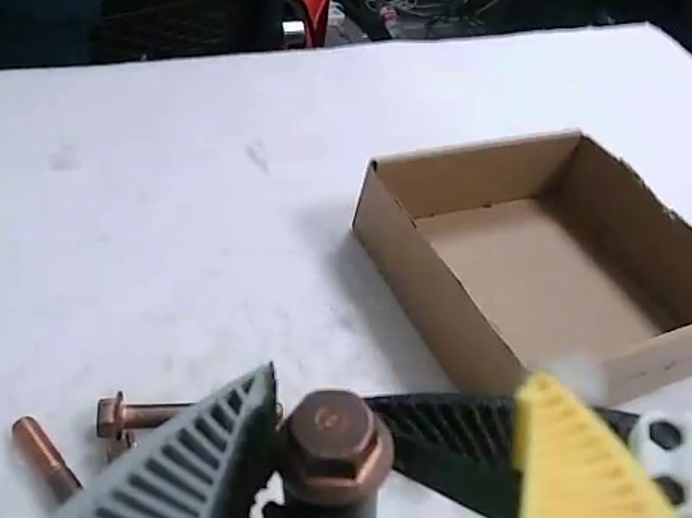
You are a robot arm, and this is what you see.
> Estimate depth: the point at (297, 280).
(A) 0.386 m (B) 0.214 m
A
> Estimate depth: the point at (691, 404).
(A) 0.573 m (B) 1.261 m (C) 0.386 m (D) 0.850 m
C
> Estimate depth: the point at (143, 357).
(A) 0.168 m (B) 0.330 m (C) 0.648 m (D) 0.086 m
B
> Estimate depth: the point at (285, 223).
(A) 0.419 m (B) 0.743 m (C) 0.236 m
A
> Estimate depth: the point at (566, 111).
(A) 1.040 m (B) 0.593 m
B
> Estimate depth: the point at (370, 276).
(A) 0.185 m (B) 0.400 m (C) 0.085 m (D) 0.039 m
B
